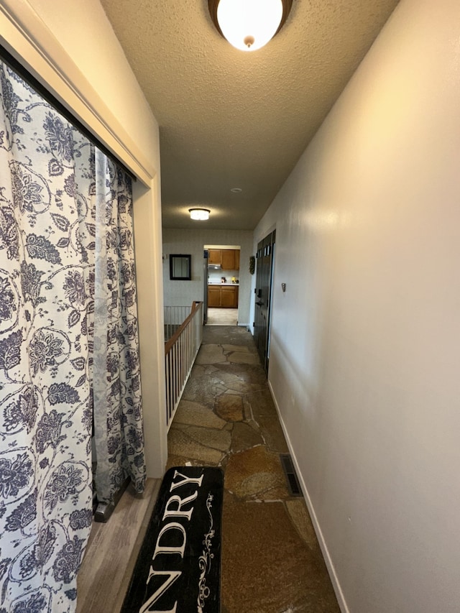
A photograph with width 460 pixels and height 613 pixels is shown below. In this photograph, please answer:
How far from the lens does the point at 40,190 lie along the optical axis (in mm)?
747

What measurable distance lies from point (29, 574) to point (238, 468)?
1.42m

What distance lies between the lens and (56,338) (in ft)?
2.74

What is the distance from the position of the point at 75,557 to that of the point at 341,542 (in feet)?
3.81

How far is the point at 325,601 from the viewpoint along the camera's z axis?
1089 millimetres

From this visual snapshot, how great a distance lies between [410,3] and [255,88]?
25.4 inches

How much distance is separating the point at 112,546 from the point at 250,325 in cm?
469

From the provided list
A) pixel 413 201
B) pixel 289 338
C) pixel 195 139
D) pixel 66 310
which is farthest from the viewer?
pixel 289 338

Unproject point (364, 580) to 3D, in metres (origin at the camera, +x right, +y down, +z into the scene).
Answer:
(0.53, 1.08, 0.91)

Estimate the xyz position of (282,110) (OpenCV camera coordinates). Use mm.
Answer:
(301, -1134, 1339)

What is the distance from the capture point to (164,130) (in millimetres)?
1562

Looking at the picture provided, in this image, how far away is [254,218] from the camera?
4.28 metres

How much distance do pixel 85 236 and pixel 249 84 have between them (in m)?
1.09

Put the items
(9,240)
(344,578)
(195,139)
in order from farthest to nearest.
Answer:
(195,139) → (344,578) → (9,240)

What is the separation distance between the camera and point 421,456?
2.16 ft

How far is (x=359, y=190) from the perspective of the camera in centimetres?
103

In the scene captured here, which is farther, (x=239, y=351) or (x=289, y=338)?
(x=239, y=351)

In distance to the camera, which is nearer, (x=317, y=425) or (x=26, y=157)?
(x=26, y=157)

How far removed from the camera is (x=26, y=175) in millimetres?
708

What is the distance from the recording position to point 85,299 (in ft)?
3.08

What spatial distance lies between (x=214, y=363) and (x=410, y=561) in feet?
10.5

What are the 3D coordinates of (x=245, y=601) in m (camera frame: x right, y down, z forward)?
(0.07, 1.39, 1.09)

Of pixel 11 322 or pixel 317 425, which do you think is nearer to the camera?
pixel 11 322
